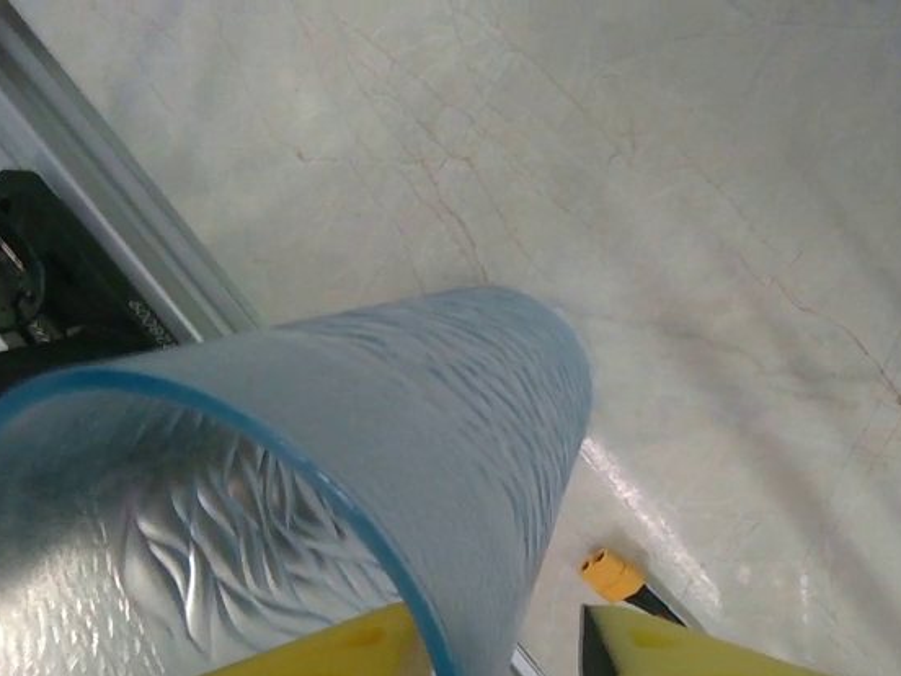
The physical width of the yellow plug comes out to 2 cm.
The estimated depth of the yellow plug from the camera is 21 cm.
